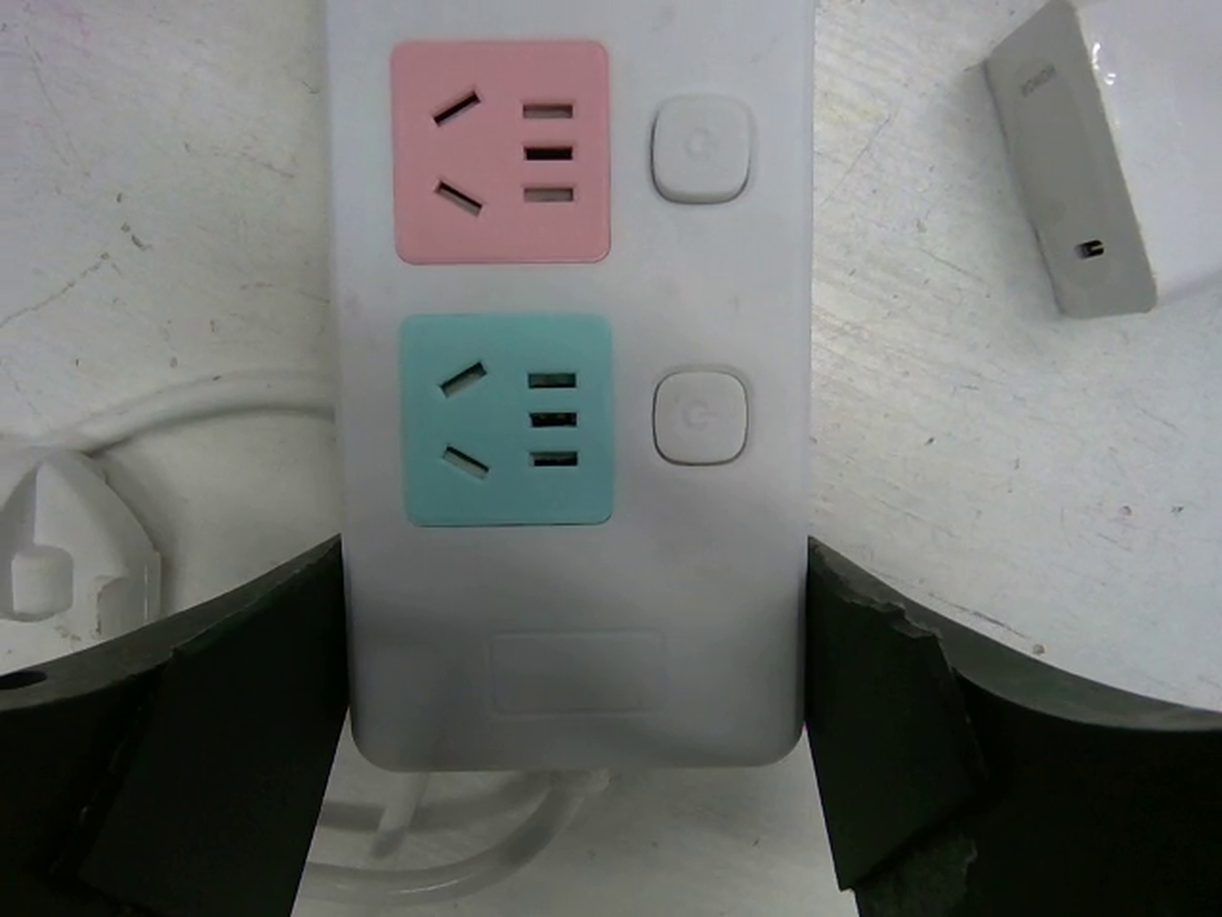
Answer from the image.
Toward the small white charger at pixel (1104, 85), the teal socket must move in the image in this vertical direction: up.
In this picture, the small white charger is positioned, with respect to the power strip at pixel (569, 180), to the right.
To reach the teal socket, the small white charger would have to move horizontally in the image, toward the left.
